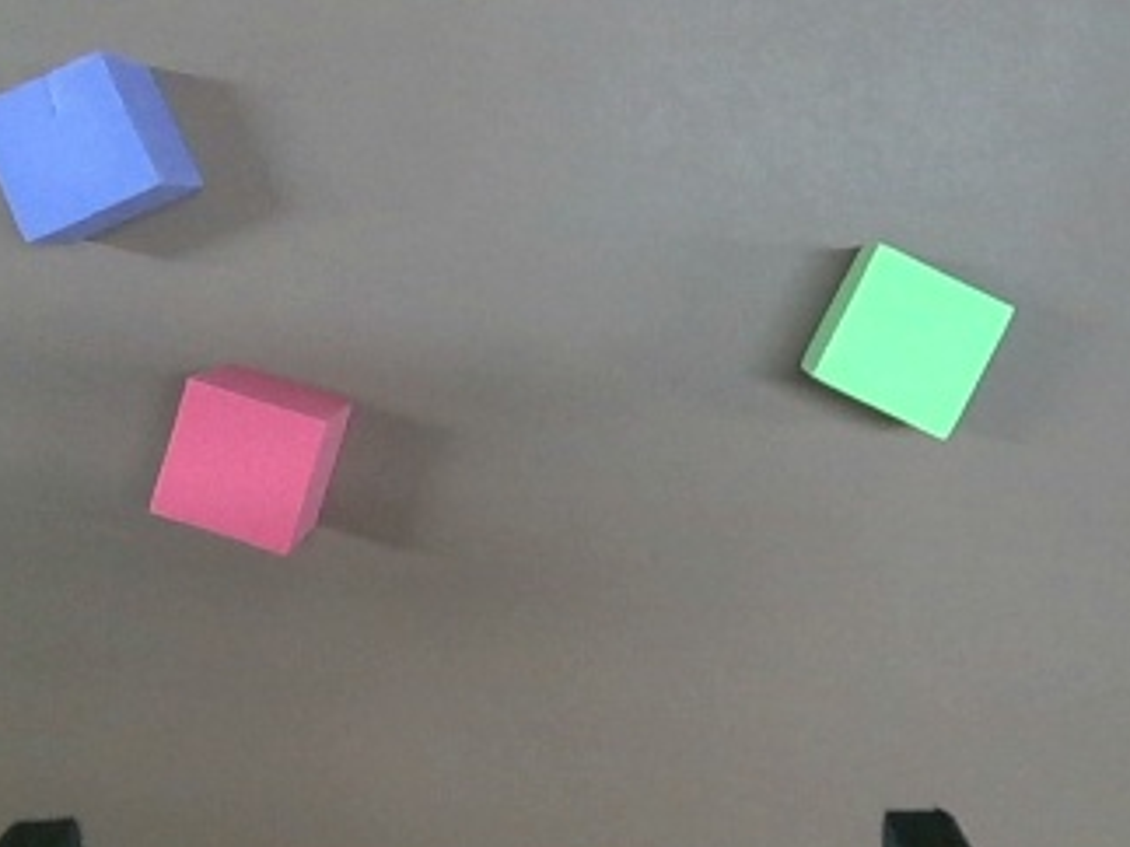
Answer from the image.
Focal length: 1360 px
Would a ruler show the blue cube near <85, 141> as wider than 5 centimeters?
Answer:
yes
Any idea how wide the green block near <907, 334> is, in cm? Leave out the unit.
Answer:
6.6
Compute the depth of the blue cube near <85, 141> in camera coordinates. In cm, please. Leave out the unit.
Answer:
54.4
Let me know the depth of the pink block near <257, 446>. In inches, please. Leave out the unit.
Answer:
21.9
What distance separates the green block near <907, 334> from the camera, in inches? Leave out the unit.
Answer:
21.5
